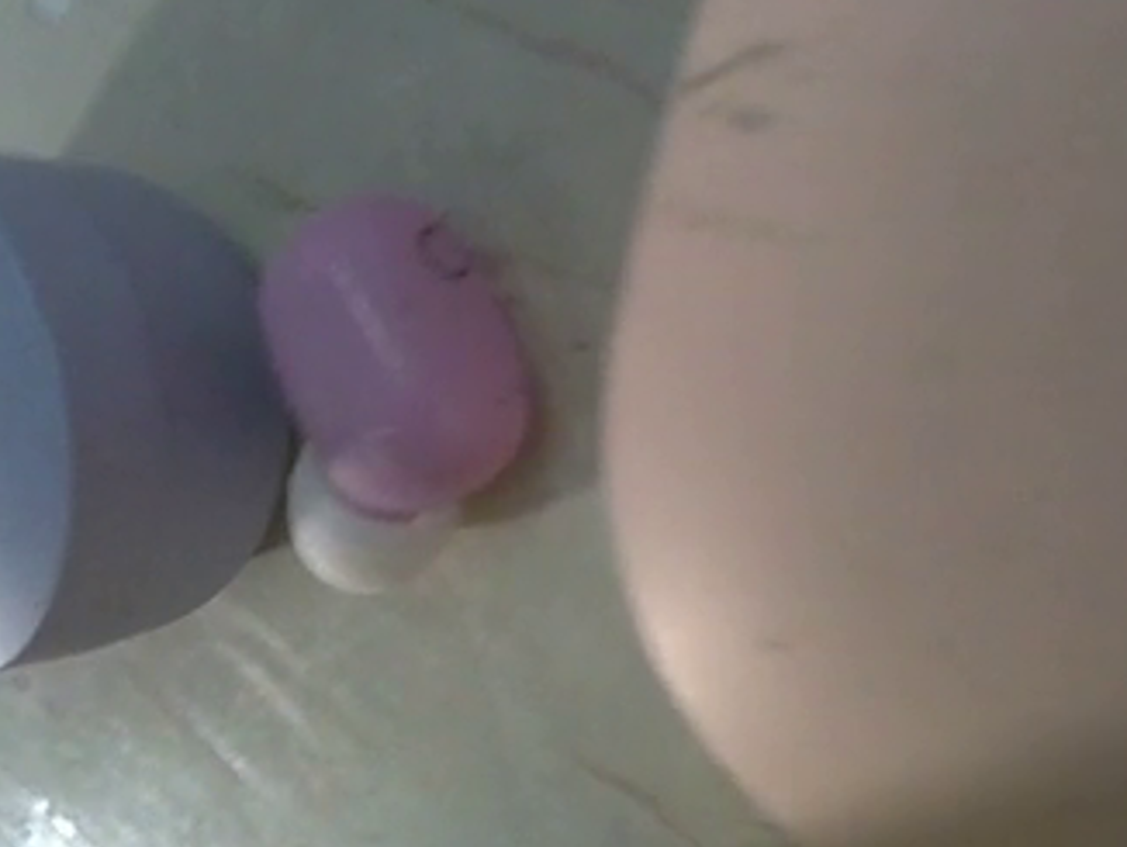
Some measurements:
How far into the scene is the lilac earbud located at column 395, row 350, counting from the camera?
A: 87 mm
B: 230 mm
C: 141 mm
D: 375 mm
A
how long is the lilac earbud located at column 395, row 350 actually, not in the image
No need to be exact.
25 mm
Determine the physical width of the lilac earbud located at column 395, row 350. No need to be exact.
16 mm
